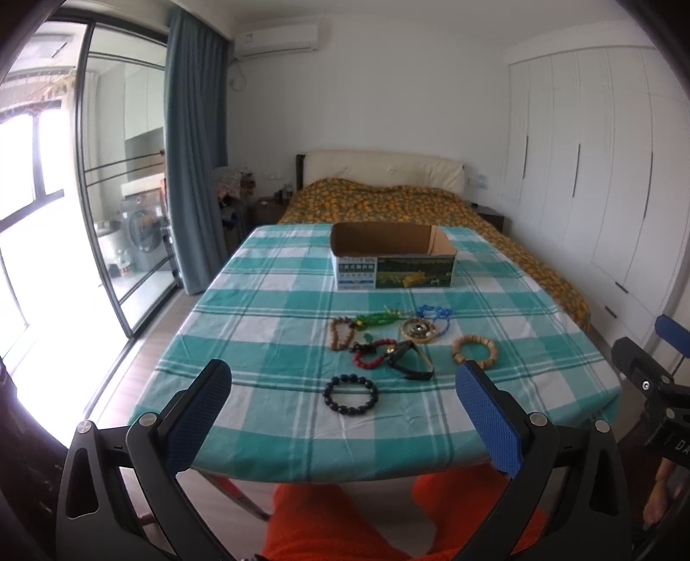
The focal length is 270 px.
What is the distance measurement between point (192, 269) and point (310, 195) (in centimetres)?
120.8

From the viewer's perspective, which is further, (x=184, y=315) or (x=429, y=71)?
(x=429, y=71)

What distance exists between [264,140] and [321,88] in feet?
2.665

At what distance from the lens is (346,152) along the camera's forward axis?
2375 mm

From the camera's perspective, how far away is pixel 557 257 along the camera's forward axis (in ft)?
6.041

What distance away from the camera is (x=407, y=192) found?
2.385m

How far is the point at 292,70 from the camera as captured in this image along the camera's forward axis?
6.619 ft

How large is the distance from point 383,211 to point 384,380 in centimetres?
202.2

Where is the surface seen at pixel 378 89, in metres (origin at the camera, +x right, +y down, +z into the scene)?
(0.369, -1.994, 2.148)

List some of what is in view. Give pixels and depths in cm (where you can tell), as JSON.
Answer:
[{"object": "open cardboard box", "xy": [393, 253]}, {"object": "tan wooden bracelet", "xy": [475, 352]}, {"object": "blue curtain", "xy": [193, 151], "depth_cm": 156.8}, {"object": "black watch-like band", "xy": [409, 358]}, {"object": "orange patterned cover", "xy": [389, 199], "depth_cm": 231.5}, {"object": "blue chain", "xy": [435, 312]}]

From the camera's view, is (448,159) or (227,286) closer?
(227,286)

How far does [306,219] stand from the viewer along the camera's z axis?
6.705ft

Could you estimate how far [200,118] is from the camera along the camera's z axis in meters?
1.533

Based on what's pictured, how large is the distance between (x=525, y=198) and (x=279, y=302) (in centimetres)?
286.6

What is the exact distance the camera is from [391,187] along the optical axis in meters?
2.431

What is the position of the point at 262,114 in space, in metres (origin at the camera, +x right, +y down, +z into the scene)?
(-0.824, -1.777, 2.256)

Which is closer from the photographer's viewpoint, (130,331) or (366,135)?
(130,331)

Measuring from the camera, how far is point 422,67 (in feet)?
6.544
